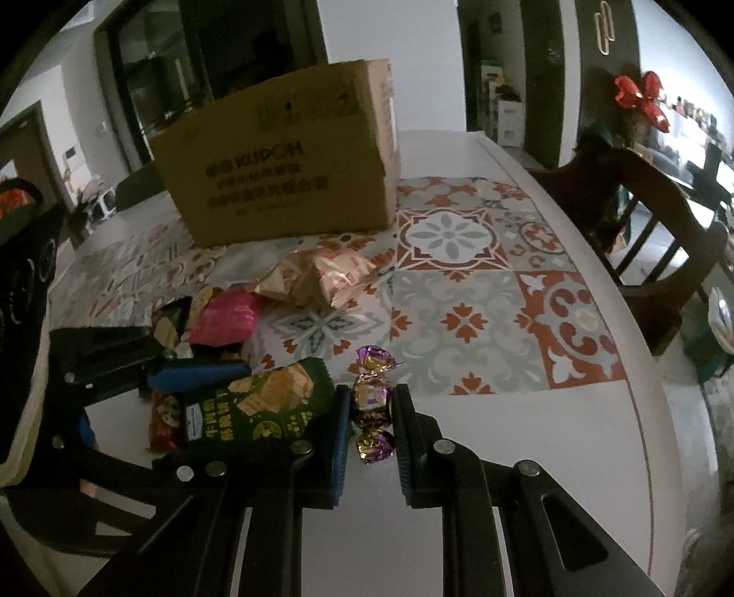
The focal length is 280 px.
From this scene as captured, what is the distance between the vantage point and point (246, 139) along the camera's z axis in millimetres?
182

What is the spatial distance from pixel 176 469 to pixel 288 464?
3.4 centimetres

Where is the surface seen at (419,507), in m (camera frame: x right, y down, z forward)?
(0.014, 0.054, 0.065)

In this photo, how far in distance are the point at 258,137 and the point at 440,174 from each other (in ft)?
0.78

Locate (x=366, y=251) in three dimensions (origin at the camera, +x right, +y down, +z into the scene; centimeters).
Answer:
(-0.4, -5.3, 23.0)

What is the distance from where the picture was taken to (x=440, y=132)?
0.50m

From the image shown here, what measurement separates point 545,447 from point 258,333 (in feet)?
0.62

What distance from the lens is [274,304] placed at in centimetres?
20.2

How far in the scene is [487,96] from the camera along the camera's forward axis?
2.50 m

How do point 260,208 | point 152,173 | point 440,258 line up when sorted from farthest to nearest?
point 152,173 > point 260,208 > point 440,258

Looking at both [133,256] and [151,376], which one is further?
[133,256]

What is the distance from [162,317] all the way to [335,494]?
22.3 cm

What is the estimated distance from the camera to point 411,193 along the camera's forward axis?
0.29 meters

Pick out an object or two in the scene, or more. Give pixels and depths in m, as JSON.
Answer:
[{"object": "purple-and-gold twisted-wrapper candy", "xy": [372, 399], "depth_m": 0.109}, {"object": "brown cardboard box", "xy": [284, 178], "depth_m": 0.211}, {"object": "white tabletop", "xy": [527, 421], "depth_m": 0.121}]

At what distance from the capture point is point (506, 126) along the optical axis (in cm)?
246.9

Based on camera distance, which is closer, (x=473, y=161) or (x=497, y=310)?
(x=497, y=310)

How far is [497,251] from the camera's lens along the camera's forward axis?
210 millimetres

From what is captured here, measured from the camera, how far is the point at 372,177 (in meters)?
0.20
